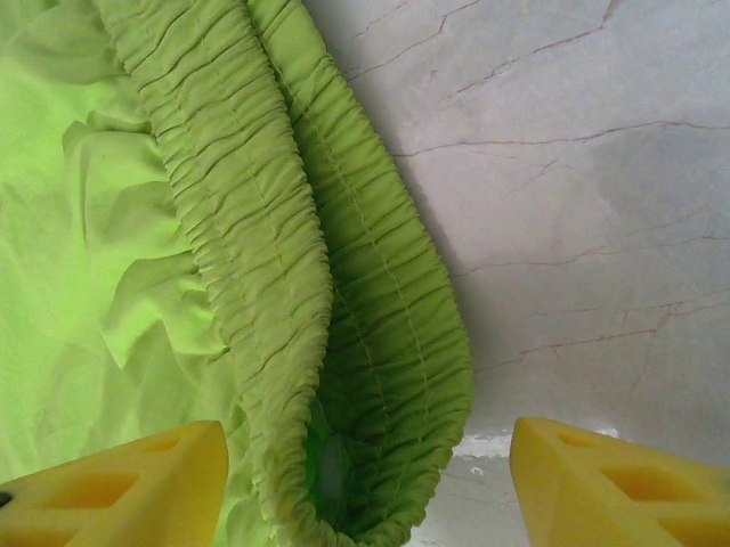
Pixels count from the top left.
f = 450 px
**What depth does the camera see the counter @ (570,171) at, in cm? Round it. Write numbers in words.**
ten centimetres

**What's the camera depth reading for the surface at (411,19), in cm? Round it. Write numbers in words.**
eleven centimetres

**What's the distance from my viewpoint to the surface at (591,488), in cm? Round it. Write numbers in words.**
six centimetres

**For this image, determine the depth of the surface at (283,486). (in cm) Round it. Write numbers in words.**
nine centimetres

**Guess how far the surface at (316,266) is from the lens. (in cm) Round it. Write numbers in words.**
eleven centimetres

